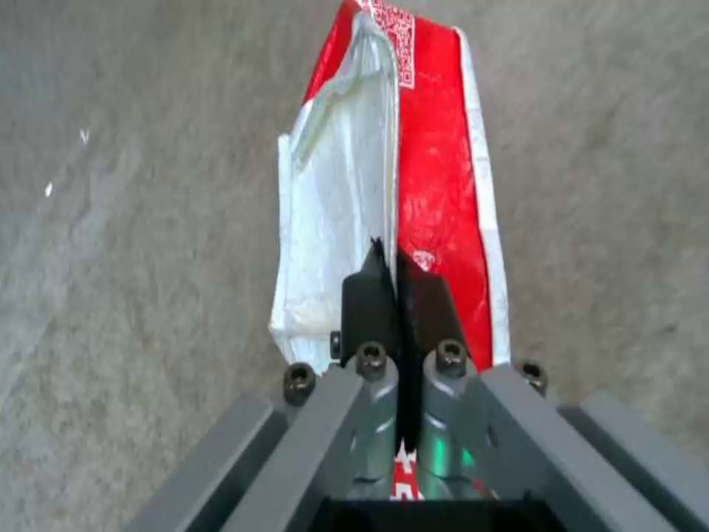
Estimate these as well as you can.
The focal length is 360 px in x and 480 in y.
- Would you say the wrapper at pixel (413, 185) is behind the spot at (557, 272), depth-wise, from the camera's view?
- nope
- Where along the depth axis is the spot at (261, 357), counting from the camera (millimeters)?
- approximately 191 mm
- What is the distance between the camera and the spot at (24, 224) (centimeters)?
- approximately 21.3 cm
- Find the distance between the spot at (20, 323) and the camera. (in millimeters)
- approximately 207 mm
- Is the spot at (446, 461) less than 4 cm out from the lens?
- nope
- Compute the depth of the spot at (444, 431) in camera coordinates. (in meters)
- approximately 0.092 m
